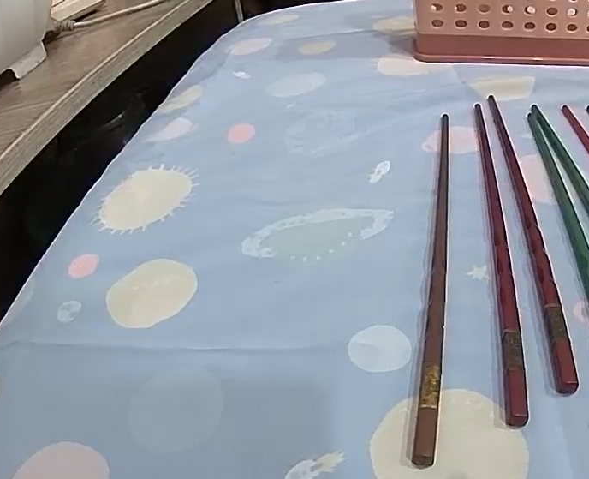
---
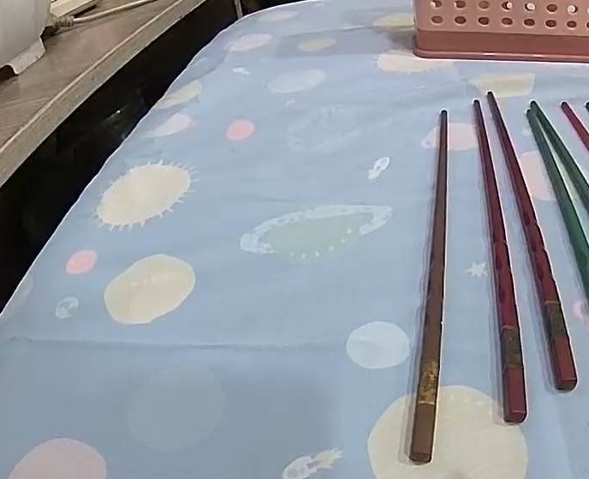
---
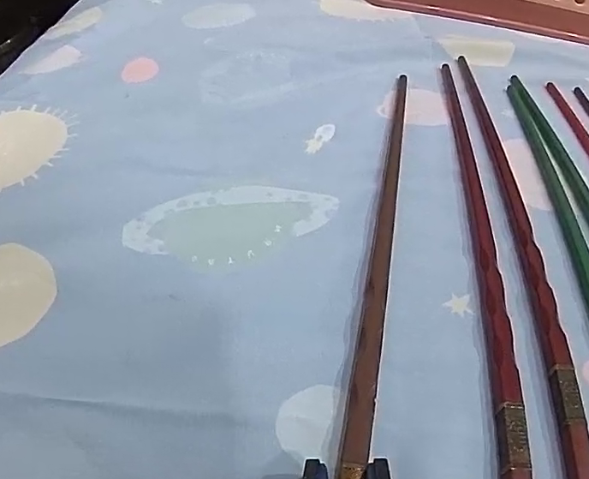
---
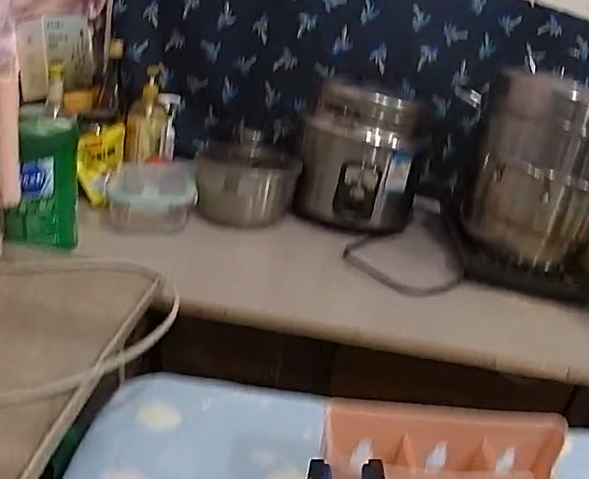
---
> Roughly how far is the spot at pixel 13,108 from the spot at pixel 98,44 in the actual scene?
70.5 centimetres.
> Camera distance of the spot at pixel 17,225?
68.0 centimetres.
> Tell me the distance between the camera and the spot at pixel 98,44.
115.3 centimetres.
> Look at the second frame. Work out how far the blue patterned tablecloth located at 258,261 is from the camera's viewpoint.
25.5 centimetres.
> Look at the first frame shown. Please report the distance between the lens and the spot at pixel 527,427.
16.4 centimetres.
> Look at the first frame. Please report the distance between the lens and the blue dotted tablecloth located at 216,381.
20.8 centimetres.
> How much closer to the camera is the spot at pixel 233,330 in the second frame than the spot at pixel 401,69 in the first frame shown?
18.8 centimetres.
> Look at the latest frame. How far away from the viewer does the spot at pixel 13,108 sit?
54.1 centimetres.
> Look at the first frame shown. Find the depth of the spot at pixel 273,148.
34.2 centimetres.
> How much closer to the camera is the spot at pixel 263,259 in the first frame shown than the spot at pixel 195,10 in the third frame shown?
6.5 centimetres.
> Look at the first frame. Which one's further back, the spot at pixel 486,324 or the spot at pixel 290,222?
The spot at pixel 290,222.
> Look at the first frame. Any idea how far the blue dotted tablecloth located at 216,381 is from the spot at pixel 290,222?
10.1 centimetres.
